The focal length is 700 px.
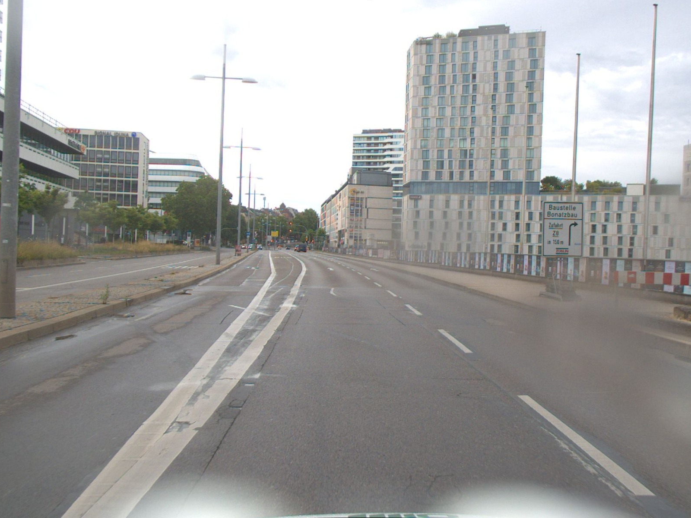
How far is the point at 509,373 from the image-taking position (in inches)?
332

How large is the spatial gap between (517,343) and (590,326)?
3.47 meters

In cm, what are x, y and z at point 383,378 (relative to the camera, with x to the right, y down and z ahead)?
(45, 135, 824)

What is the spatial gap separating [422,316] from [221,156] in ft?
116

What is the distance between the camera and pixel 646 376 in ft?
27.6

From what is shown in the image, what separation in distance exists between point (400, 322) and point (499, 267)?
2238 cm

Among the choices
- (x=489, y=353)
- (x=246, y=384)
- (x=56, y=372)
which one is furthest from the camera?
(x=489, y=353)

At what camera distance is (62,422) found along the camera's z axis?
610 centimetres

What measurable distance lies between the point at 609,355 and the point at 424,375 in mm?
3355

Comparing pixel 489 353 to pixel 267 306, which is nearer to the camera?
pixel 489 353

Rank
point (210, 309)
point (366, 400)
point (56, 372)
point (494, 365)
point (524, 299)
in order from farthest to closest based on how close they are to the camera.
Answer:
point (524, 299) > point (210, 309) > point (494, 365) > point (56, 372) > point (366, 400)

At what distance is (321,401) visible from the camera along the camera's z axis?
6971mm

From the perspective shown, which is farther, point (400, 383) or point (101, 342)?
point (101, 342)

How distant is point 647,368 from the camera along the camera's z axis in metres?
8.75

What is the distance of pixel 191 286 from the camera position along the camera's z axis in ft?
83.6

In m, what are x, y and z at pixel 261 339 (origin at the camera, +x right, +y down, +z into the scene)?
(-1.35, 1.25, 11.37)

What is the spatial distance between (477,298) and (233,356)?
13.2 meters

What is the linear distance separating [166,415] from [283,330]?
6282mm

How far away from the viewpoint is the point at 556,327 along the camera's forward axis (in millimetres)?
13816

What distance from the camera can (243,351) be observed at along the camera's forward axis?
10193 millimetres

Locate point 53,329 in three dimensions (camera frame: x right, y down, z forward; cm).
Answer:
(-497, 114, 1204)

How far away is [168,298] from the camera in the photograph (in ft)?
64.5

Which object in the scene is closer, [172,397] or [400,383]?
[172,397]
